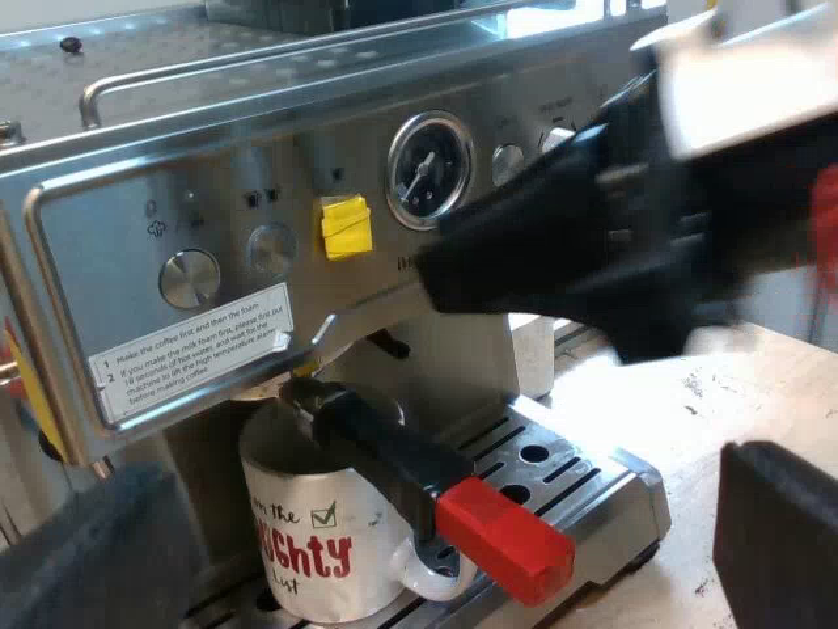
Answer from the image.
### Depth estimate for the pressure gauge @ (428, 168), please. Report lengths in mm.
about 305 millimetres

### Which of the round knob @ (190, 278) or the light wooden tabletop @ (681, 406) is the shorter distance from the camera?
the round knob

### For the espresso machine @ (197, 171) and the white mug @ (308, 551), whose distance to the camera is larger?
the white mug

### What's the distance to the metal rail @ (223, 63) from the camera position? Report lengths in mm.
about 249 millimetres

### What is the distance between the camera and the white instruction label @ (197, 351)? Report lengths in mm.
about 260 millimetres

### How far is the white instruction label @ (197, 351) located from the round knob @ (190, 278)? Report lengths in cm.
about 2.5 centimetres

